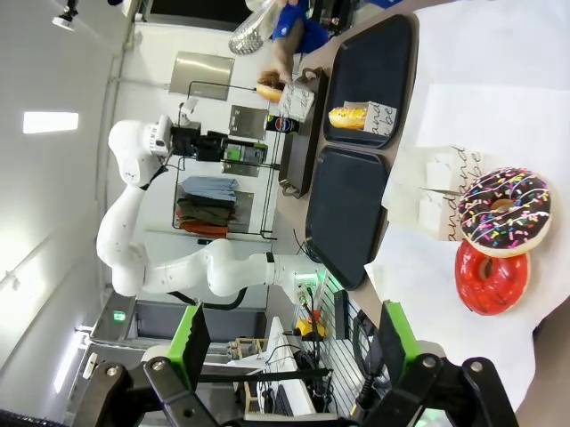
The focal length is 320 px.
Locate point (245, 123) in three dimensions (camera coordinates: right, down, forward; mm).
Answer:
(-510, -1226, 3942)

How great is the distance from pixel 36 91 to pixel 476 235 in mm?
3142

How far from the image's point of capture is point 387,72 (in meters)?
0.537

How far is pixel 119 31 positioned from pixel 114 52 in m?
0.332

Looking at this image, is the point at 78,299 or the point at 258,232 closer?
the point at 78,299

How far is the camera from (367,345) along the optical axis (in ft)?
2.575

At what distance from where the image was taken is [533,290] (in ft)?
0.764

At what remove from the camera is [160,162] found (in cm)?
81.5

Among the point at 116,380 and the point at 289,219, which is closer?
the point at 116,380

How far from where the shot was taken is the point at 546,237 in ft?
0.743

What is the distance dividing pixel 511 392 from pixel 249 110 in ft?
13.316

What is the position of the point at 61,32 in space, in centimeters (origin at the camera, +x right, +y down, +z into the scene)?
(-212.7, -178.4, 214.8)

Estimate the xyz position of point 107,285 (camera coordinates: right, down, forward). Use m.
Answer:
(-2.445, 0.896, 3.899)

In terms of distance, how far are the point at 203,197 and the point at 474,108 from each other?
3914mm

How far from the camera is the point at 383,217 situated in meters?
0.536

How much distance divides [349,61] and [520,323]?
0.670 metres

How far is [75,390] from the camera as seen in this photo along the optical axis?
261.6 centimetres

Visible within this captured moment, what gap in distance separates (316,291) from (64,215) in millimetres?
2968

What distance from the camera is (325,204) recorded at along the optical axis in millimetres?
781

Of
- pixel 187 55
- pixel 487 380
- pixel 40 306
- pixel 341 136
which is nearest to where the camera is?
pixel 487 380

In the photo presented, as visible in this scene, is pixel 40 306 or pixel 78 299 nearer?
pixel 40 306

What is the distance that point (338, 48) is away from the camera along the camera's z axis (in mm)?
737

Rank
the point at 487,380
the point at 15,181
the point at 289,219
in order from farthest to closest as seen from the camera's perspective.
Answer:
the point at 15,181, the point at 289,219, the point at 487,380
